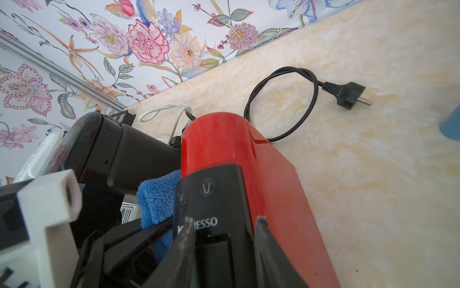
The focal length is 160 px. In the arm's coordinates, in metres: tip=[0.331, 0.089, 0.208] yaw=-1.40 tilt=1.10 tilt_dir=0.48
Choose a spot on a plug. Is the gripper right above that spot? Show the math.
Plug: pixel (351, 95)
Going straight down, the gripper lands at: (225, 230)
Offset right in the picture ≈ 0.130 m
Offset up in the picture ≈ 0.175 m
Picture right, in the arm's axes = (cos(yaw), sin(yaw)) = (cos(-1.40), sin(-1.40)) = (0.170, -0.985)
Picture up, in the arm's axes = (-sin(yaw), cos(yaw)) = (0.985, 0.170)
Move = offset right × picture right + offset up × picture up = 0.130 × (0.170, -0.985) + 0.175 × (0.985, 0.170) = (0.194, -0.098) m
New position = tip + move = (0.331, 0.089) + (0.194, -0.098) = (0.525, -0.009) m
Distance to move = √(0.194² + (-0.098)²) = 0.217 m
Lined up (within 0.02 m)? 0.217 ≥ 0.02, so no
